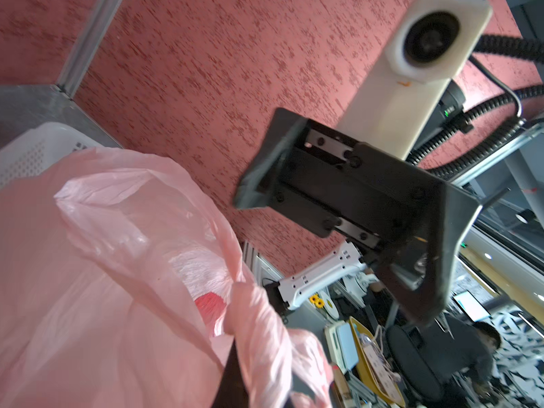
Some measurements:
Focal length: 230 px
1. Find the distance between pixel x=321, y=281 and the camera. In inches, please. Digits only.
20
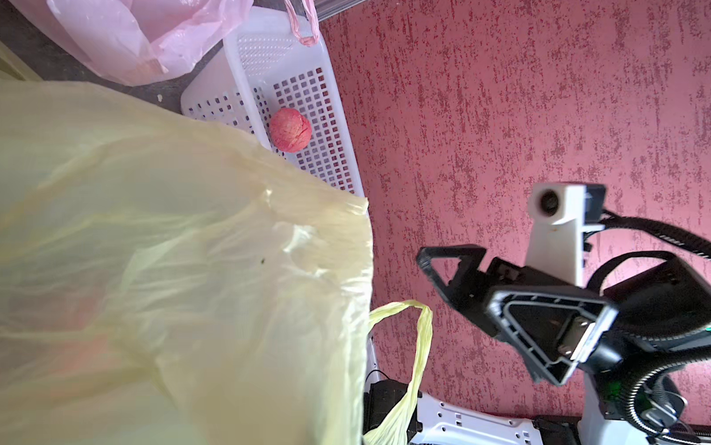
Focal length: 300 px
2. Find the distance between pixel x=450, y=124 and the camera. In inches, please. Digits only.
28
